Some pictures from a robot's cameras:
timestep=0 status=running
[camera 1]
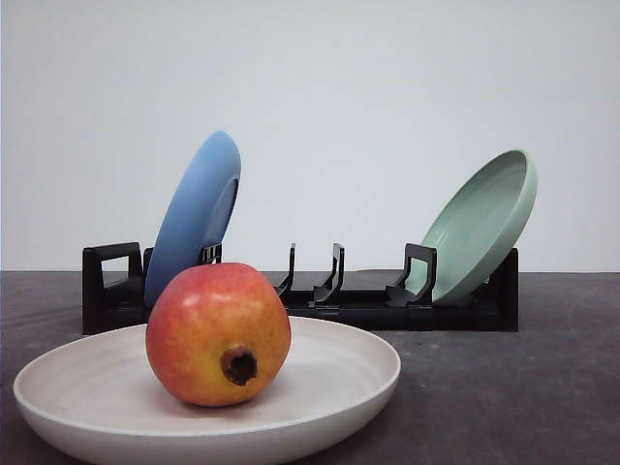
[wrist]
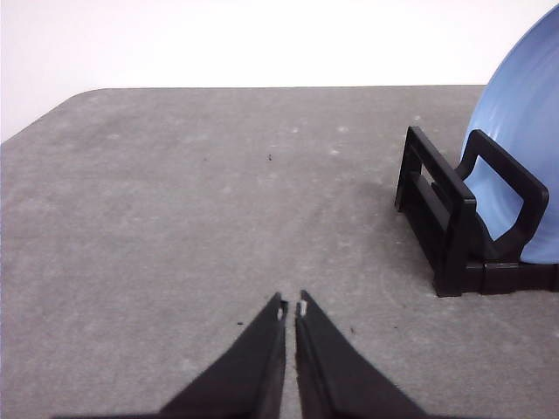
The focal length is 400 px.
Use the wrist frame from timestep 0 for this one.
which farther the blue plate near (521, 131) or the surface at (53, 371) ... The blue plate near (521, 131)
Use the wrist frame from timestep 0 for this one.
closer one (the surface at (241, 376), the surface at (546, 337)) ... The surface at (241, 376)
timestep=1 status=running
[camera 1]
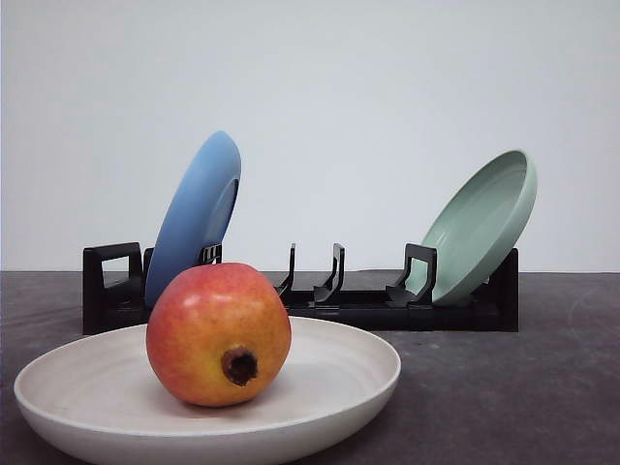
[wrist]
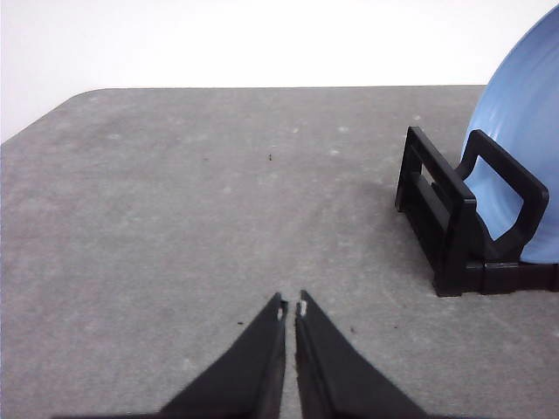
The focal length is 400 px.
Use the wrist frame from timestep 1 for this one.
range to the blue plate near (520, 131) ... 34.2 centimetres
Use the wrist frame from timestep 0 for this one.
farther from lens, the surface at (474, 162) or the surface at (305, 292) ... The surface at (474, 162)
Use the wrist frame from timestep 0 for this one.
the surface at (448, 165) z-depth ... 27.4 centimetres
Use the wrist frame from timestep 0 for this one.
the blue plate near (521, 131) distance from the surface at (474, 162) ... 4.9 centimetres
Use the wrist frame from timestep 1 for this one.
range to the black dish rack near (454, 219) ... 25.5 centimetres
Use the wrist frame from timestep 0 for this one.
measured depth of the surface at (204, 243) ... 33.3 centimetres
